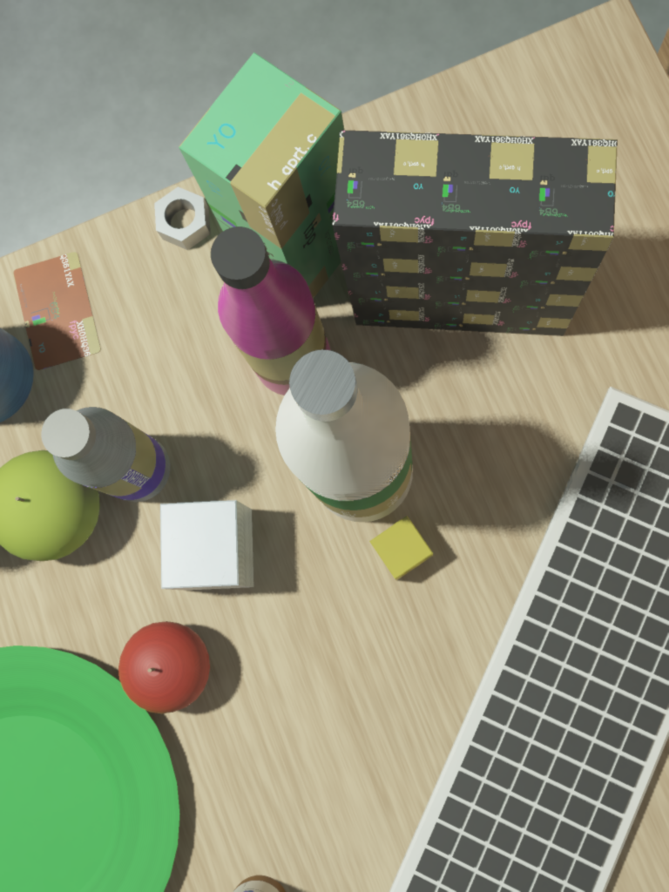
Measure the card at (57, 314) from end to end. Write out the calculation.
True size ≈ 8.5 cm
Endpoints: (44, 260), (68, 360)
Apparent size = √((68 − 44)² + (360 − 260)²) = 103 px
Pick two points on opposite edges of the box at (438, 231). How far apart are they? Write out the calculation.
True size ≈ 15.6 cm
Endpoints: (332, 227), (613, 238)
Apparent size = √((613 − 332)² + (238 − 227)²) = 281 px
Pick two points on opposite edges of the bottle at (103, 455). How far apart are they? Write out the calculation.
True size ≈ 5.0 cm
Endpoints: (88, 486), (122, 418)
Apparent size = √((122 − 88)² + (486 − 418)²) = 76 px
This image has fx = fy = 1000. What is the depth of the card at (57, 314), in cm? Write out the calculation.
Distance from the camera = focal length × true size ÷ apparent size = 1000 × 8.5 ÷ 103 = 82.5 cm
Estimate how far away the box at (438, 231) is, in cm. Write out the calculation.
Distance from the camera = focal length × true size ÷ apparent size = 1000 × 15.6 ÷ 281 = 55.5 cm
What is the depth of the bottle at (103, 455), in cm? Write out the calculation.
Distance from the camera = focal length × true size ÷ apparent size = 1000 × 5.0 ÷ 76 = 65.8 cm
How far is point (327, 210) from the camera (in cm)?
67.4
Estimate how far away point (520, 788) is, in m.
0.688
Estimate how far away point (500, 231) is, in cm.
55.8
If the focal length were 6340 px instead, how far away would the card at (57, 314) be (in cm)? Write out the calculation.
Distance from the camera = focal length × true size ÷ apparent size = 6340 × 8.5 ÷ 103 = 523.2 cm
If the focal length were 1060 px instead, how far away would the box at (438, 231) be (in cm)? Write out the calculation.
Distance from the camera = focal length × true size ÷ apparent size = 1060 × 15.6 ÷ 281 = 58.8 cm
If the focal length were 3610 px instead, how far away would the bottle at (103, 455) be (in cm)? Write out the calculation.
Distance from the camera = focal length × true size ÷ apparent size = 3610 × 5.0 ÷ 76 = 237.5 cm
